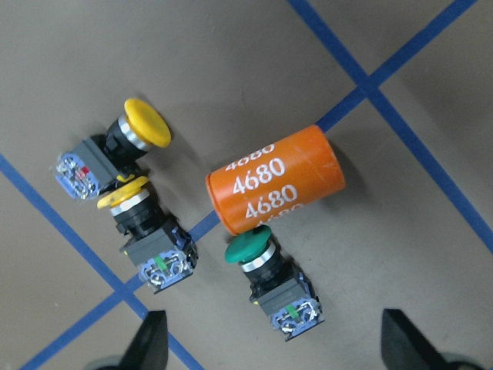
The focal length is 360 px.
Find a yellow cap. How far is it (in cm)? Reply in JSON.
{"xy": [146, 122], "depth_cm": 22.8}
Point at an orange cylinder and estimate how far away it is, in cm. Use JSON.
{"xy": [295, 171], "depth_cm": 21.4}
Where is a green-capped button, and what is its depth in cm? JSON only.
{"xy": [249, 244], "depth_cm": 23.9}
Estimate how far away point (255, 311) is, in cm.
28.0
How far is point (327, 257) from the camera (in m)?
0.269
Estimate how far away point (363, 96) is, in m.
0.247
